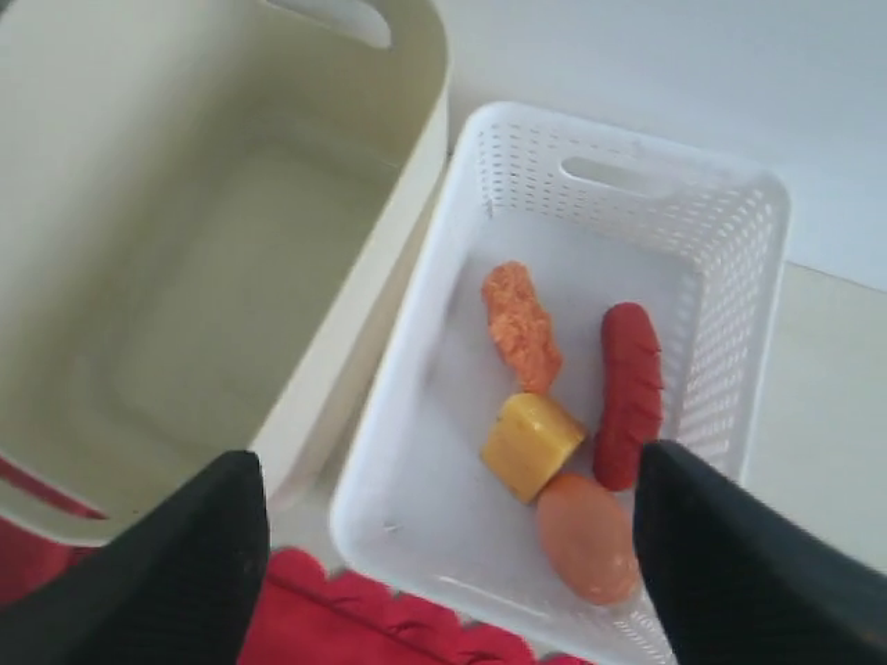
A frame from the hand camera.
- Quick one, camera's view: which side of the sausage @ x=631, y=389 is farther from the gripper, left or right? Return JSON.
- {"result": "right"}
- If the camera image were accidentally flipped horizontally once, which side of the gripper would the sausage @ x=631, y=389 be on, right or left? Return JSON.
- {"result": "left"}
